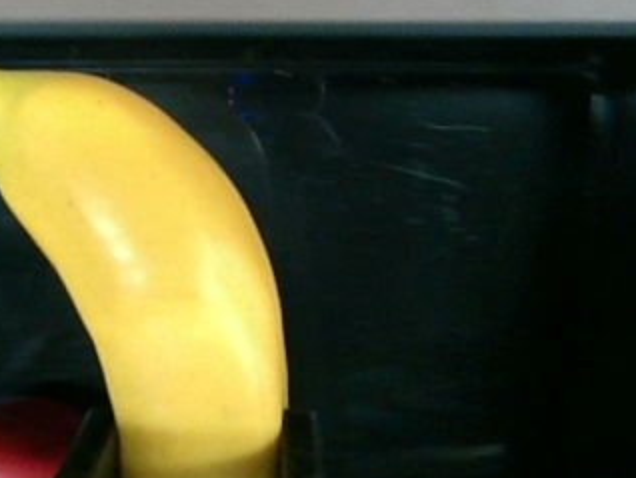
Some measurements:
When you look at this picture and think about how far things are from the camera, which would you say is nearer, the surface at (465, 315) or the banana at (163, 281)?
The banana at (163, 281).
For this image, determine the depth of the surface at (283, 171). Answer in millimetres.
~300 millimetres.
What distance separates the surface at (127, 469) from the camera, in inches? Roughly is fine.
~6 inches.
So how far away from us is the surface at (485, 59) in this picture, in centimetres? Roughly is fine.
~29 centimetres.
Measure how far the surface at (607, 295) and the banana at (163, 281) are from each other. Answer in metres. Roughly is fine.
~0.22 metres.
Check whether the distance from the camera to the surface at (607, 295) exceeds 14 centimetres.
Yep.
